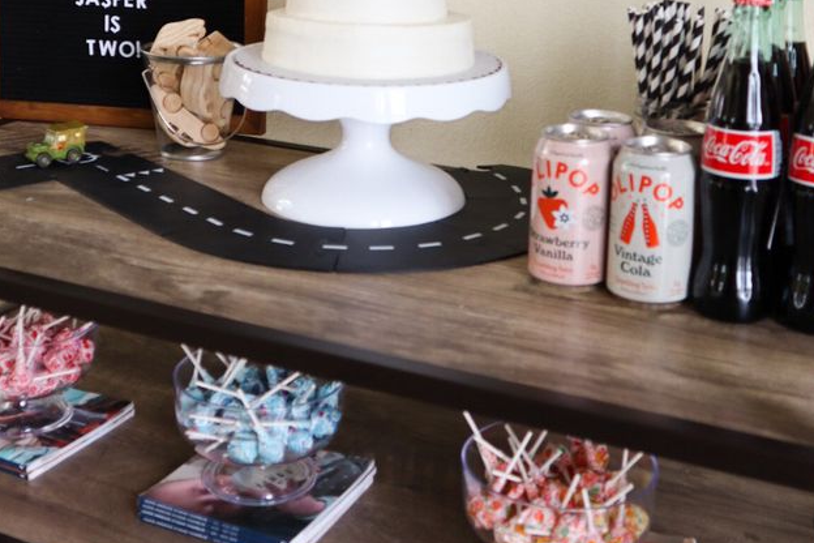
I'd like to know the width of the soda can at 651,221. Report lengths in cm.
about 6.2 centimeters
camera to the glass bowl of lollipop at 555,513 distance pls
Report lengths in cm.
about 139.5 centimeters
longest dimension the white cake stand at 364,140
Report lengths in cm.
about 23.7 centimeters
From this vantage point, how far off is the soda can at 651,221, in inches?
about 54.8 inches
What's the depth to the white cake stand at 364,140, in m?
about 1.613 meters
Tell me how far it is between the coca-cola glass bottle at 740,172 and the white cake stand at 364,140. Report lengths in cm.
about 38.0 centimeters
